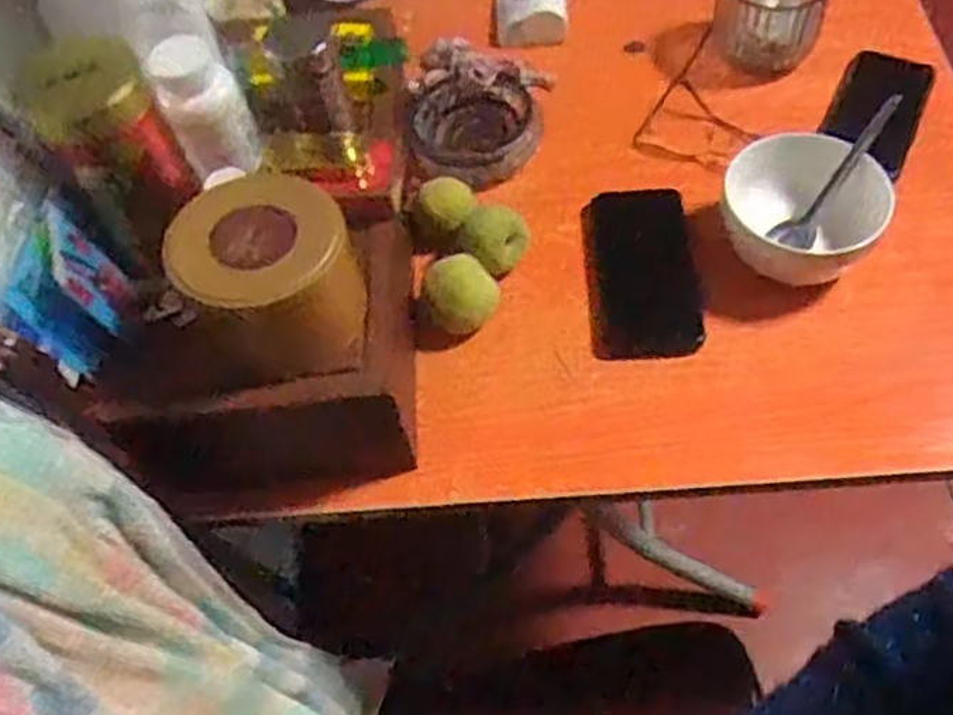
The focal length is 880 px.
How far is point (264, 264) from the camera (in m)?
0.50
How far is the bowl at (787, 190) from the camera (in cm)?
69.9
